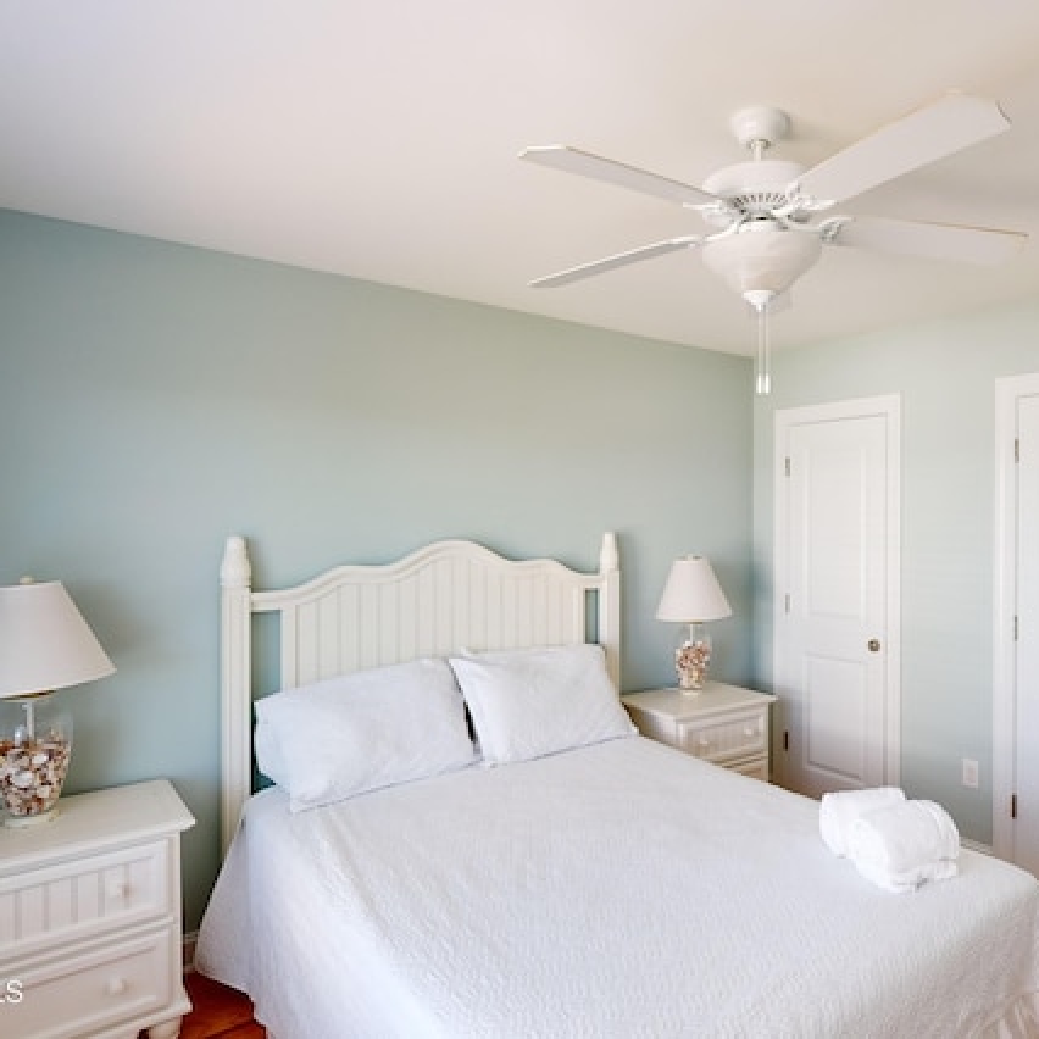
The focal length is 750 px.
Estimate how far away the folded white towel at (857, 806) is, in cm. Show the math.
Edge pixels: (832, 852), (899, 788)
True span ≈ 23.9 cm
Span in the image = √((899 − 832)² + (852 − 788)²) = 93 px
Distance = focal length × true span ÷ span in the image = 750 × 23.9 ÷ 93 = 192.7 cm
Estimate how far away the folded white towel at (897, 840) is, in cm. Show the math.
Edge pixels: (848, 846), (961, 846)
True span ≈ 26.7 cm
Span in the image = 961 − 848 = 113 px
Distance = focal length × true span ÷ span in the image = 750 × 26.7 ÷ 113 = 177.2 cm
